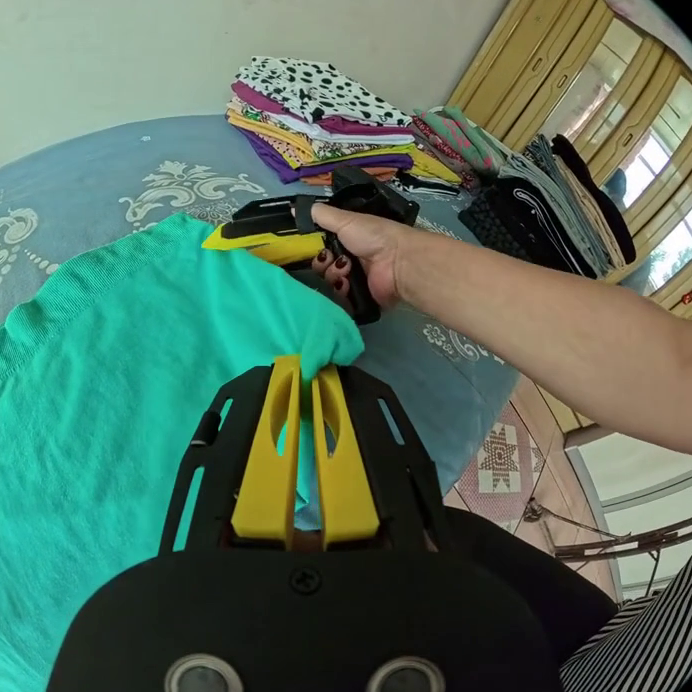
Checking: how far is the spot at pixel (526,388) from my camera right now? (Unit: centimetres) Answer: That's 157.9 centimetres.
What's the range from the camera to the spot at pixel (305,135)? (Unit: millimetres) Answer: Looks like 482 millimetres.
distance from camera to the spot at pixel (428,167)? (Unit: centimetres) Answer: It's roughly 78.7 centimetres from the lens.
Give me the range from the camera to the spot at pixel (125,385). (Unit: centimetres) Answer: It's about 22.6 centimetres away.
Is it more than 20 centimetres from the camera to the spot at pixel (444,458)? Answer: yes
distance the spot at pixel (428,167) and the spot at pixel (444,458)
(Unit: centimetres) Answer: It's about 84.8 centimetres.
